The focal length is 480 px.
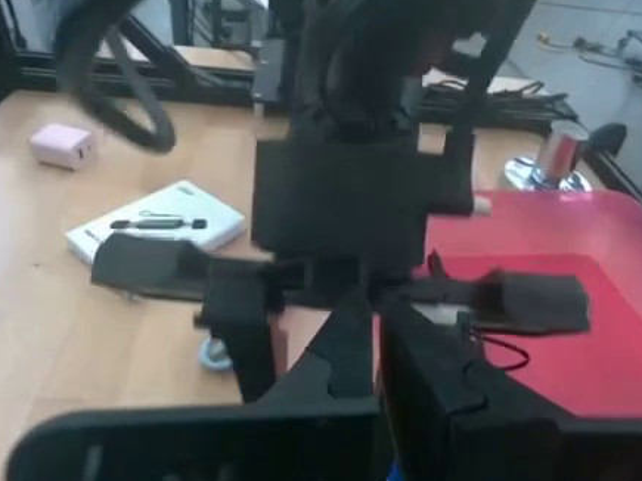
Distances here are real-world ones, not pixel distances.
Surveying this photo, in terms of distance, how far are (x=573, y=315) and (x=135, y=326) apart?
11.27 inches

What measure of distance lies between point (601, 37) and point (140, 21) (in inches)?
164.80

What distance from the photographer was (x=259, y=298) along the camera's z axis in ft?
0.565

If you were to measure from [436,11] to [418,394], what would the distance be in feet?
0.388

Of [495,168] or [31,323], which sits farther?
[495,168]

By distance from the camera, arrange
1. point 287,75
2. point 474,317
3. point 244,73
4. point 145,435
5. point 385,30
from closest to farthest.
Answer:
point 145,435
point 385,30
point 474,317
point 287,75
point 244,73

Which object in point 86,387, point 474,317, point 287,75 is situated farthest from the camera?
point 287,75

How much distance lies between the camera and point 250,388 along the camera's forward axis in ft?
0.596

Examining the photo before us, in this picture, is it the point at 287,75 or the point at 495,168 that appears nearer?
the point at 495,168

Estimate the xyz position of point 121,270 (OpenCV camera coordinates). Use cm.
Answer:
(-7.1, 1.1, 17.3)

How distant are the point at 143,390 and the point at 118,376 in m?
0.020

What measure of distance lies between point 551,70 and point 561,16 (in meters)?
0.794

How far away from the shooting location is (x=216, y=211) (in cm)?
42.7

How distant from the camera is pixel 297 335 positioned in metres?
0.352

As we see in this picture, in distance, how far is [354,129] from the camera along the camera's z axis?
181 mm

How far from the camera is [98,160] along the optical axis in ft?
1.634

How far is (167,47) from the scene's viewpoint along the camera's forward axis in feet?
1.909

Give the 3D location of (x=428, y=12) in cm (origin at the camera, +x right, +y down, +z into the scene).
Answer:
(3.3, -6.9, 14.3)

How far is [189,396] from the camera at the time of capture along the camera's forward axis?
1.006 ft

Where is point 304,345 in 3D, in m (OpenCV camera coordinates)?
(-0.011, 0.076, 0.346)

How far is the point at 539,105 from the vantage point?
64.1cm

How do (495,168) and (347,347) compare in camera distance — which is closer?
(347,347)

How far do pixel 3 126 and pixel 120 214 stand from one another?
0.235 metres
